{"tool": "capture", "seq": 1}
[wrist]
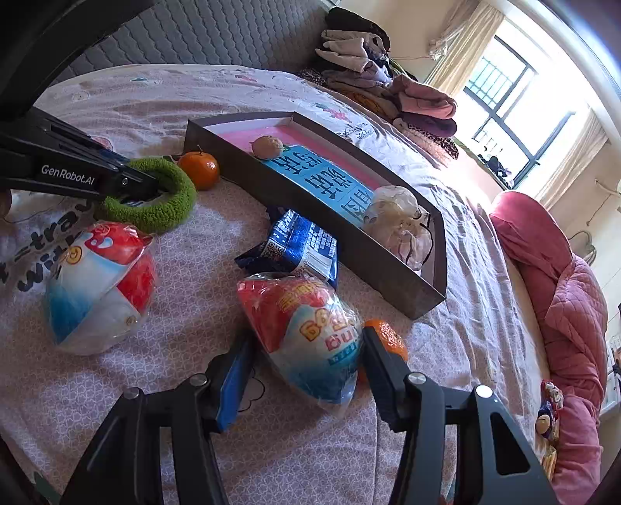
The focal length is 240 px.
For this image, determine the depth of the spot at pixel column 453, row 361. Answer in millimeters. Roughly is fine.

about 181 millimetres

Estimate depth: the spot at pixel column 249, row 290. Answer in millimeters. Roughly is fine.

about 115 millimetres

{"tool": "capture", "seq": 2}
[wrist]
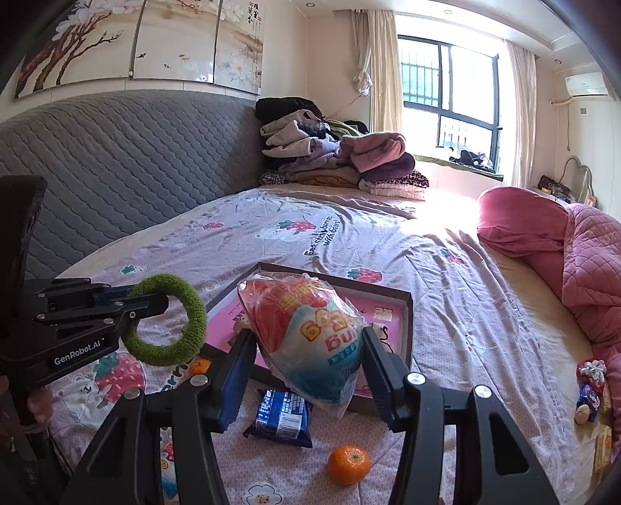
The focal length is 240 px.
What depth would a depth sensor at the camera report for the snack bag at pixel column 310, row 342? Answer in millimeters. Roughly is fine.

about 97 millimetres

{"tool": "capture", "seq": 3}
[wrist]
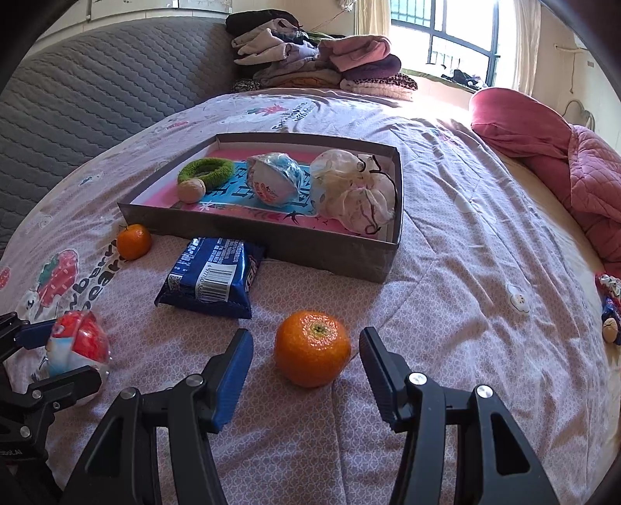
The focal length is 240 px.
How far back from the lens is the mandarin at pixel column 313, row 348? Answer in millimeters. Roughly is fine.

about 110 millimetres

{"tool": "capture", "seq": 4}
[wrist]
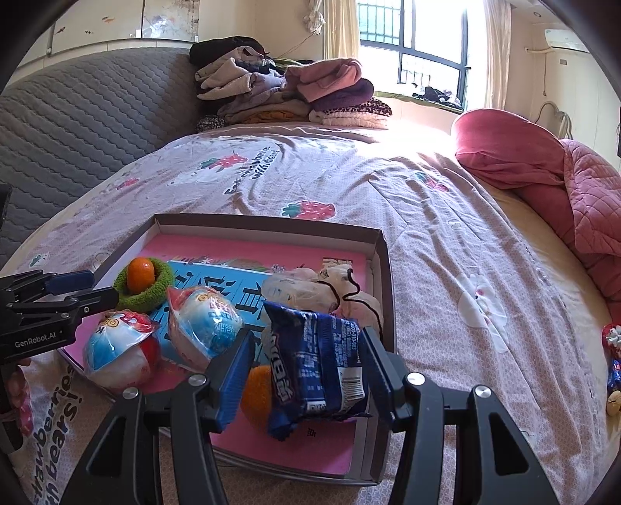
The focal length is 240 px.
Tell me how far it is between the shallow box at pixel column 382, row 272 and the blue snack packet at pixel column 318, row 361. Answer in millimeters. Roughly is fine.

about 126 millimetres

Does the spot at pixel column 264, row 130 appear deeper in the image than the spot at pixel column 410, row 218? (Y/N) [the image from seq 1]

Y

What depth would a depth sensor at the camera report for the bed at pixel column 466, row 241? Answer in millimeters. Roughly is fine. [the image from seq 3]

about 202 millimetres

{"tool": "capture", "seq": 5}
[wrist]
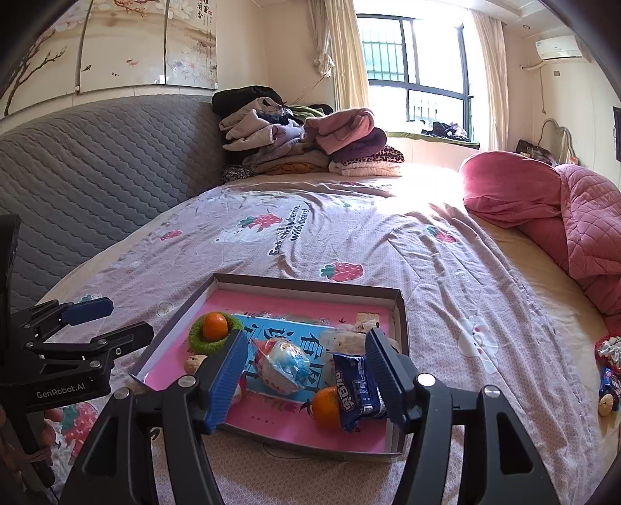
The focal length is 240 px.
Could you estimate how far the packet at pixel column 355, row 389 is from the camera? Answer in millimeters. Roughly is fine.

about 170 millimetres

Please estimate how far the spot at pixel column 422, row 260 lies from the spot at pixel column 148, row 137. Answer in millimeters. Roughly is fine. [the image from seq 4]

about 1105 millimetres

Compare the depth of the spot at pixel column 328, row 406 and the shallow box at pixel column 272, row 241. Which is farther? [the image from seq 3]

the shallow box at pixel column 272, row 241

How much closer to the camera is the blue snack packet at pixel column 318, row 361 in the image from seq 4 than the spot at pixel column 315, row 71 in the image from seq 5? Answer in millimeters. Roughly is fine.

1836 millimetres

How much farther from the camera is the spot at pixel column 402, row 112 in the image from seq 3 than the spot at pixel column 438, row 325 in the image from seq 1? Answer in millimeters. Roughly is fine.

337 millimetres

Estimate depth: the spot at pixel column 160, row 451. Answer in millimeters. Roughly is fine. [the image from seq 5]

about 156 millimetres

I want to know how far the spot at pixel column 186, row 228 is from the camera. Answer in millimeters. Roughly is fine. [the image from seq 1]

about 144 millimetres

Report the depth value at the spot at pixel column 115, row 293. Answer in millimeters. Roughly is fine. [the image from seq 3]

about 157 millimetres

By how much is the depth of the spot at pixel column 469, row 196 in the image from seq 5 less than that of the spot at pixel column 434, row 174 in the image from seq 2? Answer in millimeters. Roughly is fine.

1712 millimetres

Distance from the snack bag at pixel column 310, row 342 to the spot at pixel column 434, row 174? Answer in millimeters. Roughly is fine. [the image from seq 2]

about 2922 millimetres

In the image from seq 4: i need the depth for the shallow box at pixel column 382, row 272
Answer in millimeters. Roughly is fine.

about 207 millimetres

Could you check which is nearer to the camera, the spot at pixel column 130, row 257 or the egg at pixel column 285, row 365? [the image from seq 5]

the egg at pixel column 285, row 365

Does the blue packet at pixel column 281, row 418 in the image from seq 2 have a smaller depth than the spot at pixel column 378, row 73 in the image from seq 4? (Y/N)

Y

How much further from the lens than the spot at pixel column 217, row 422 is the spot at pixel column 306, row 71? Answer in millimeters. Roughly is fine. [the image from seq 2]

about 2055 millimetres

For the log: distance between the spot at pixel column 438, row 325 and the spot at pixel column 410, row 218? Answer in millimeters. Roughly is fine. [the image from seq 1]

about 110 millimetres

